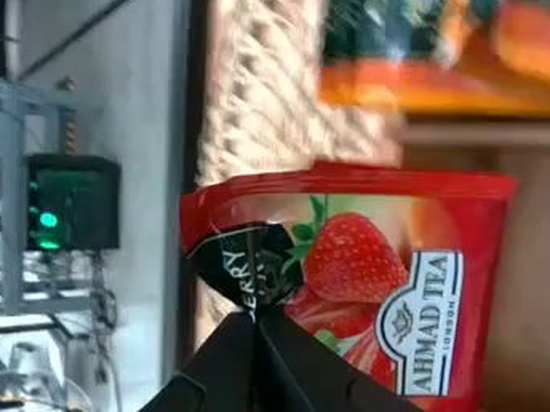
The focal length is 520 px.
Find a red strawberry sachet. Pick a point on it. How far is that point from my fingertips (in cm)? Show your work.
Where the fingertips would meet: at (257, 335), depth ≈ 11.0 cm
Red strawberry sachet: at (368, 241), depth ≈ 10.7 cm
Forward = object depth - fingertip depth = 10.7 - 11.0 = -0.3 cm
Right of the fingertips ≈ 2.3 cm
Down from the fingertips ≈ -2.0 cm
Straight-line distance = √(forward² + right² + down²) = √((-0.3)² + 2.3² + (-2.0)²) = 3.1 cm
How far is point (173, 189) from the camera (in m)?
0.36
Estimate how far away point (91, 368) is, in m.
2.92
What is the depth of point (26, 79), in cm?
398.0
